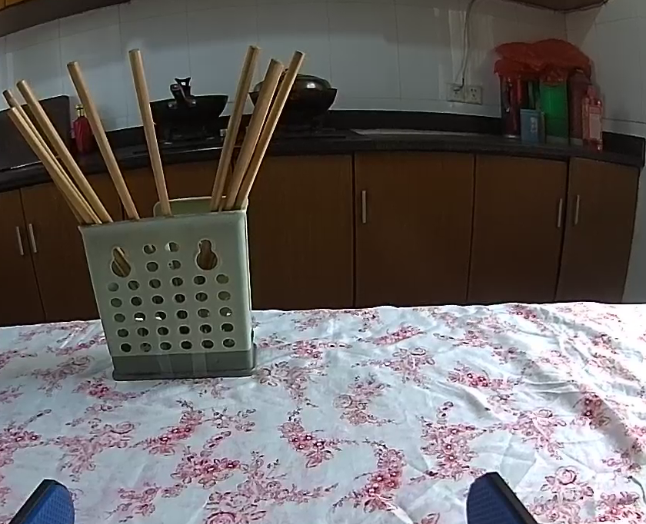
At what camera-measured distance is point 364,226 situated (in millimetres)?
1560

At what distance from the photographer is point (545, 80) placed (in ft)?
5.84

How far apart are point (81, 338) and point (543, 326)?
0.51 m

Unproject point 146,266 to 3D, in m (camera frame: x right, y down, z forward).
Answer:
(-0.137, 0.001, 0.353)

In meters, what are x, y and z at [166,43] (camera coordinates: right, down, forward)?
(-0.640, -0.979, 1.837)

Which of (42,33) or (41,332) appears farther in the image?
(42,33)

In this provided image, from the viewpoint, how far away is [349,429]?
0.32m

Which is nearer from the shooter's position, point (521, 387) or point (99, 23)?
point (521, 387)

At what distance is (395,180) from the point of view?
1523 millimetres

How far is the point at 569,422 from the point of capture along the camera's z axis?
31.7cm

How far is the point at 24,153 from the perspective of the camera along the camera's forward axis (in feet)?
5.93

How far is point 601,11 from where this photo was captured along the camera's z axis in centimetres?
162.6

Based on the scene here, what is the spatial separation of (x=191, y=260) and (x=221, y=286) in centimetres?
3.1

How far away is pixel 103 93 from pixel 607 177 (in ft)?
6.86

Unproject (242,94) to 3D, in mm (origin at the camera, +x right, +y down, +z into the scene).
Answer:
(-50, -113, 300)

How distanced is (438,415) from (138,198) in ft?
4.44

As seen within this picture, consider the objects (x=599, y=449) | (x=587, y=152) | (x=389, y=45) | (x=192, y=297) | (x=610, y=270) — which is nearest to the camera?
(x=599, y=449)

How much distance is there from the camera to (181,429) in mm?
317

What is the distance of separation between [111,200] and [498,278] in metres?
1.36

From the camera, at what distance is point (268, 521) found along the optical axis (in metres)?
0.23

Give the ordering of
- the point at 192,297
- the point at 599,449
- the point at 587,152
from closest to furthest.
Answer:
the point at 599,449
the point at 192,297
the point at 587,152

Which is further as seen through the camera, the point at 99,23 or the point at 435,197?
the point at 99,23

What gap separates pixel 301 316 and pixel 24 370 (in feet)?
0.97
